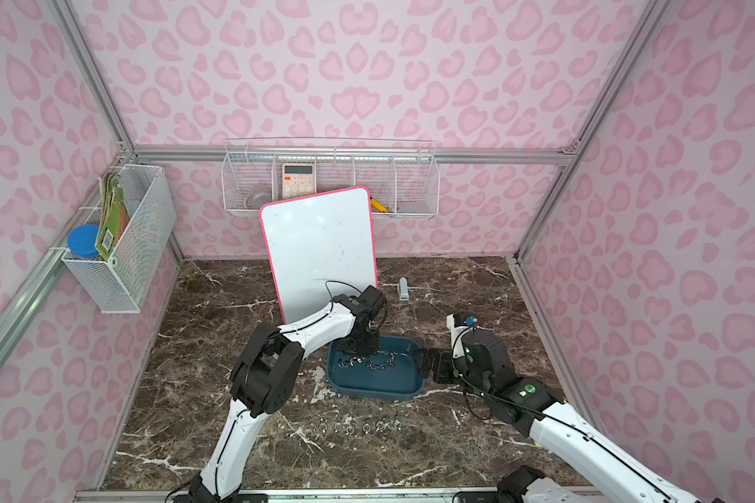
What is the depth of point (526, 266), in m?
1.268
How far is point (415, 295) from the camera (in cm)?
112.5
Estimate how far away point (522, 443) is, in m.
0.841
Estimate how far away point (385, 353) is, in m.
0.986
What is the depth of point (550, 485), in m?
0.623
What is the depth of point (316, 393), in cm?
92.1
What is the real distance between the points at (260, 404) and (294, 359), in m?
0.094
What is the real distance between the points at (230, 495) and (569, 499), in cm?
57.6
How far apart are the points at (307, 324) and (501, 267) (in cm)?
84.5
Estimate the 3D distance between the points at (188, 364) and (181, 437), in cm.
19.7
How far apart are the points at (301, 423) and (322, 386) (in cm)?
10.7
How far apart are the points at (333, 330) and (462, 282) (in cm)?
65.6
